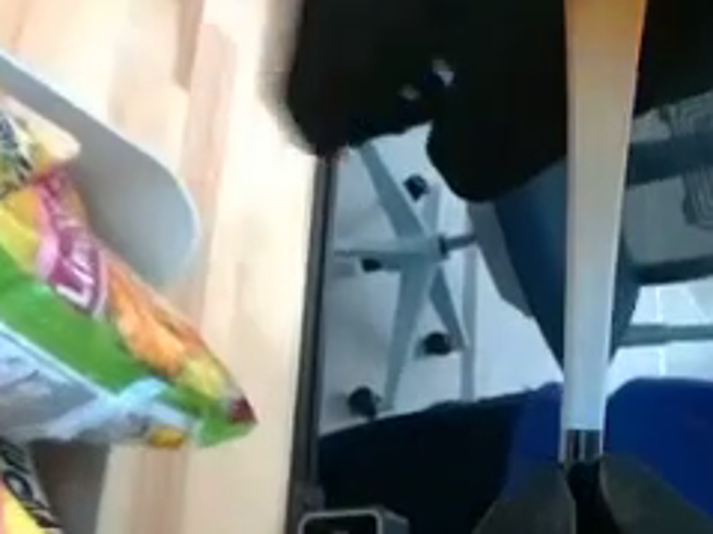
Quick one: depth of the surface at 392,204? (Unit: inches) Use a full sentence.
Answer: The surface at 392,204 is at a depth of 83.3 in.
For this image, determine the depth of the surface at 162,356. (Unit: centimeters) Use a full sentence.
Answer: The depth of the surface at 162,356 is 26.1 cm.
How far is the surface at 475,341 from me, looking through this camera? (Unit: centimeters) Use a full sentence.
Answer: The camera is separated from the surface at 475,341 by 251.6 cm.
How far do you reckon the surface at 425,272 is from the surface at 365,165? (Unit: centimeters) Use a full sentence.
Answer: The distance from the surface at 425,272 to the surface at 365,165 is 27.5 cm.
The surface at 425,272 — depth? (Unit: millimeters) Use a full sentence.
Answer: The surface at 425,272 appears at a camera distance of 2099 mm.
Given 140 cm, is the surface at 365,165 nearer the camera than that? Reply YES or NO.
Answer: NO.
